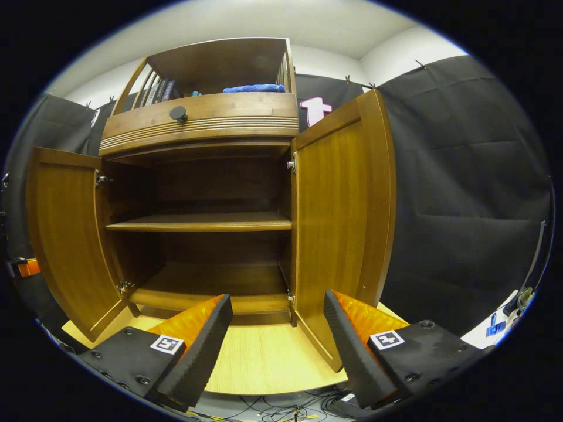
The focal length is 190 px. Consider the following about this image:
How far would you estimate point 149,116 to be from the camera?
35.3 cm

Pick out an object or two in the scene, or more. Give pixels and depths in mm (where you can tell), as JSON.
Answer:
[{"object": "table", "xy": [260, 357]}, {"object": "cabinet", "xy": [202, 176], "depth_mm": 743}]

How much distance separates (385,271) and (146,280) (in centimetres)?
80.8

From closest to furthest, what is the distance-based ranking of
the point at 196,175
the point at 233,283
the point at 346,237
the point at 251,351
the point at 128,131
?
the point at 346,237 → the point at 128,131 → the point at 251,351 → the point at 233,283 → the point at 196,175

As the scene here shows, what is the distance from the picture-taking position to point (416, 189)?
86.3 cm

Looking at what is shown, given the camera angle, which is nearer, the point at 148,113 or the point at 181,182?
the point at 148,113

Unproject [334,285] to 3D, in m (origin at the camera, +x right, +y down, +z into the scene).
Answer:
(0.092, 0.143, 0.288)

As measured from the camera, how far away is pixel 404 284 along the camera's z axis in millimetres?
880

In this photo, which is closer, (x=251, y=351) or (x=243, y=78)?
(x=251, y=351)

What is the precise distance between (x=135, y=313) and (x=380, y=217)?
819 mm

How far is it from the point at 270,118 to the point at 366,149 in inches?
12.28

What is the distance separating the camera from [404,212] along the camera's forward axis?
94.0cm

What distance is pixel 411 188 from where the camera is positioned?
0.890m

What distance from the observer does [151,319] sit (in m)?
0.455

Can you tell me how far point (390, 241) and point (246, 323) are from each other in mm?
603

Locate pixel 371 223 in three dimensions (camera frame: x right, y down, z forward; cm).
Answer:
(10.4, 1.6, 19.7)

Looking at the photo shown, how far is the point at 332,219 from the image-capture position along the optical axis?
0.969 ft

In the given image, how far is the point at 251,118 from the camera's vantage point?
40.6 centimetres
